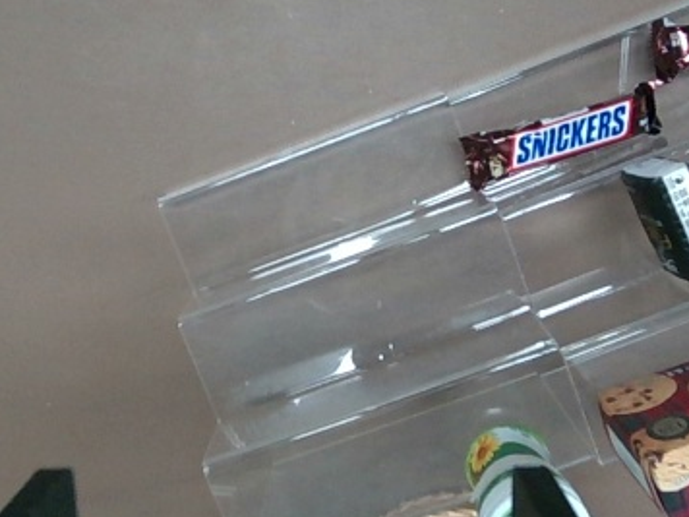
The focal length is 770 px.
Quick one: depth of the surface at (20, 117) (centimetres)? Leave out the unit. 56.8
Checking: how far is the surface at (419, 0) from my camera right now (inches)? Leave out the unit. 21.6
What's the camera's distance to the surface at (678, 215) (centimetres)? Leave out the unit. 46.2
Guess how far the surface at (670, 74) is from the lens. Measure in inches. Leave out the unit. 21.0
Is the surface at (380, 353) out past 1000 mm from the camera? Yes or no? no
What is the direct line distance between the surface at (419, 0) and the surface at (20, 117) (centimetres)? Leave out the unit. 30.7
